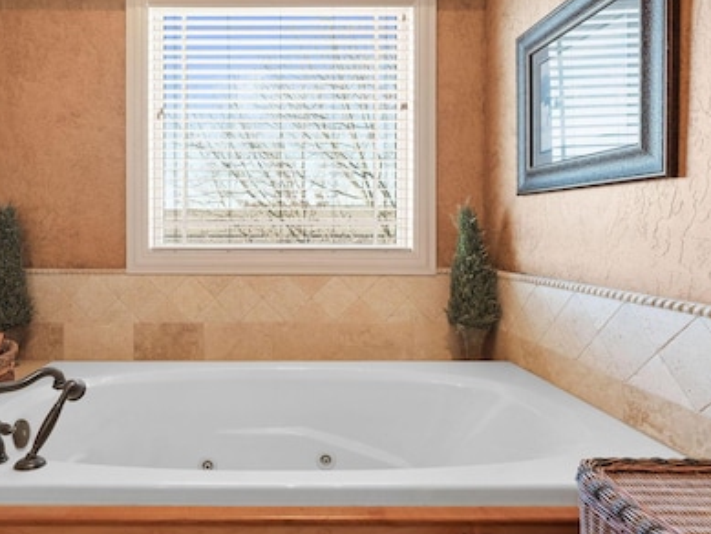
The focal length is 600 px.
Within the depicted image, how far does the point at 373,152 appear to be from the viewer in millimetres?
2471

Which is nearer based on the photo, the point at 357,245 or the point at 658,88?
the point at 658,88

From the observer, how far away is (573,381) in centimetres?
191

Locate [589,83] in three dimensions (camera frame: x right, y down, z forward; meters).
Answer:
(0.64, -0.52, 1.74)

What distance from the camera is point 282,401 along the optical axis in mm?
2117

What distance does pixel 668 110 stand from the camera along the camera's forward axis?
1428mm

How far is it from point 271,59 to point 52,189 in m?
1.05

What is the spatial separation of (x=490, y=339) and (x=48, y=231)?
1832 mm

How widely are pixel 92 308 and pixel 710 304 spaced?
203cm

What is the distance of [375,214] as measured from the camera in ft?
8.16

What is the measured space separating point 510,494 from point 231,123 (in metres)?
1.73

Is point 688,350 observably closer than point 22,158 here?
Yes

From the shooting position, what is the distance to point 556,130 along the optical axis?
1919 mm

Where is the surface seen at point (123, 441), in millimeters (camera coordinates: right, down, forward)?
(-752, 563, 1884)

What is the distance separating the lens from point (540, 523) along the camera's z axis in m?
1.21

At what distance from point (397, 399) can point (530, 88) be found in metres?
1.14

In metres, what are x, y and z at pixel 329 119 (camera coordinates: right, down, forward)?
(-0.11, -0.61, 2.43)

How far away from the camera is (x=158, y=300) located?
2347 mm

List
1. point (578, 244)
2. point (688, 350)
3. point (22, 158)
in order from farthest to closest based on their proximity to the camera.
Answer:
1. point (22, 158)
2. point (578, 244)
3. point (688, 350)

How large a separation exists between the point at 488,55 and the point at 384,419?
148 cm

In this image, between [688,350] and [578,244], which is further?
[578,244]

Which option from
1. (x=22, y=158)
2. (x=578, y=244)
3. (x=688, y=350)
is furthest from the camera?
(x=22, y=158)

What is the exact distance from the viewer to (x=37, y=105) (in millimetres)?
2246
